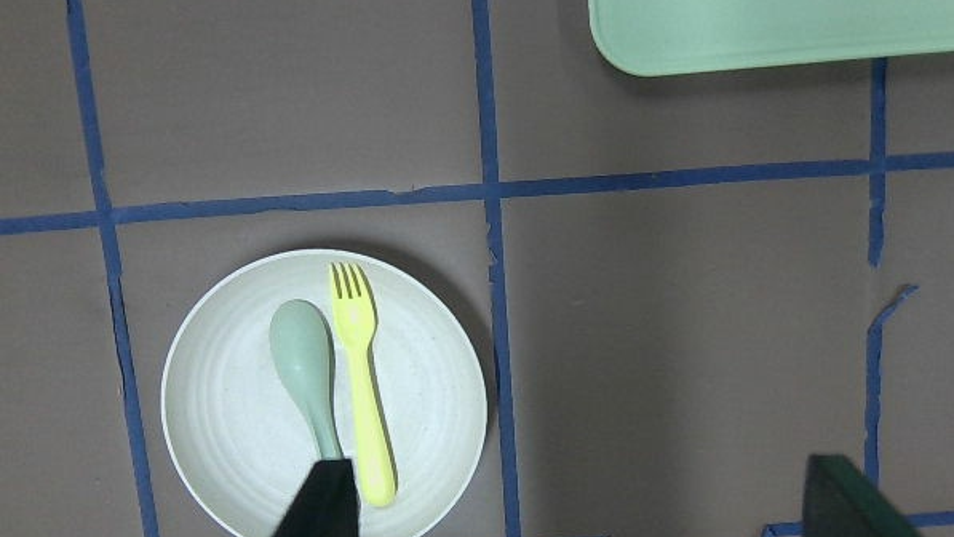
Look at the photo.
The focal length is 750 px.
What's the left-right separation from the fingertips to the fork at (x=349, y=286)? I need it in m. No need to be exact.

The TCP must translate sideways to align with the fork at (x=349, y=286), by 0.13 m to the left.

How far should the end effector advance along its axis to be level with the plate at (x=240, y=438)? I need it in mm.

Along where the gripper points, the separation between its tips and the plate at (x=240, y=438) is 309 mm.

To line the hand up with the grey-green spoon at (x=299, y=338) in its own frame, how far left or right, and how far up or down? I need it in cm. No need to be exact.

The alignment correction needed for the grey-green spoon at (x=299, y=338) in the gripper frame is 16 cm to the left and 5 cm down.

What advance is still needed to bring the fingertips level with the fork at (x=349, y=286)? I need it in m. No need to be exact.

The gripper's remaining advance to be level with the fork at (x=349, y=286) is 0.31 m.

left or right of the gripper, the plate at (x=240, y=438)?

Horizontally, the plate at (x=240, y=438) is offset from the gripper to the left.

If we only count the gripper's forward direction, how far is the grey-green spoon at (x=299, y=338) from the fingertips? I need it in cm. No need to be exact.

Projected onto the approach axis, the distance from the fingertips to the grey-green spoon at (x=299, y=338) comes to 31 cm.

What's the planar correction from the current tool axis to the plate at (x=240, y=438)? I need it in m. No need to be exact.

To line the gripper up with the plate at (x=240, y=438) in its own frame, it should move 0.21 m to the left and 0.12 m down.

